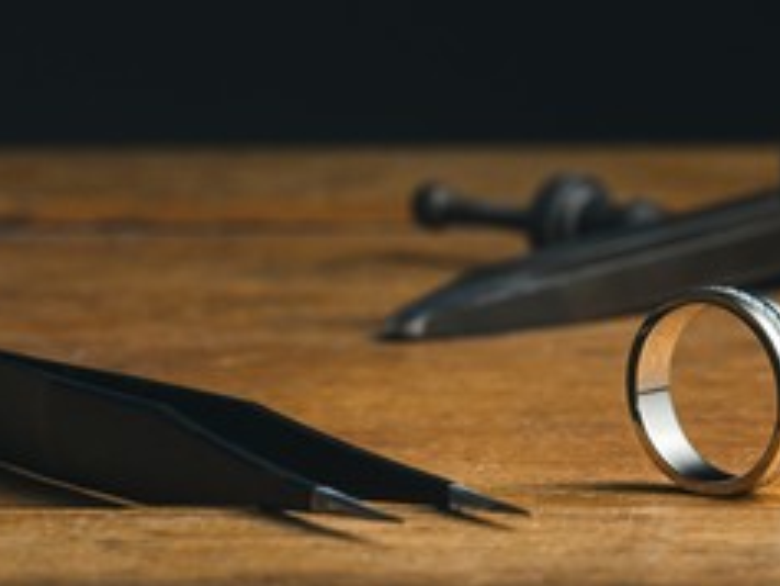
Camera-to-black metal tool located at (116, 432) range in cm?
51.7 cm

